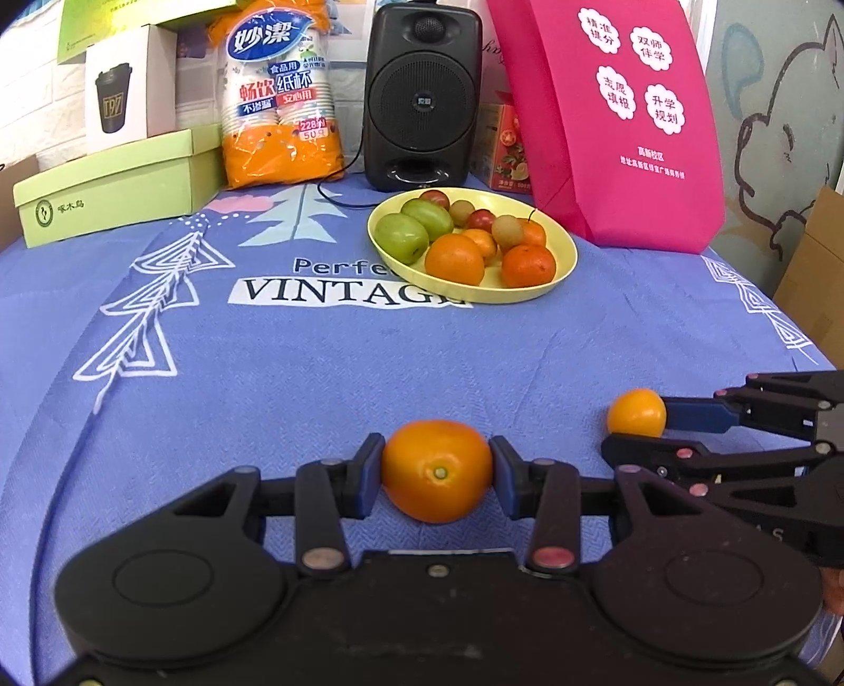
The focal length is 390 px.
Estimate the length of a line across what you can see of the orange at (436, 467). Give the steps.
True span ≈ 3.7 cm
Edges: (436, 419), (436, 523)
Span in the image = 523 - 419 = 104 px
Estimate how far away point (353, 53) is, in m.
0.409
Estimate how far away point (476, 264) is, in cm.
27.3
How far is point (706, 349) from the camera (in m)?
0.271
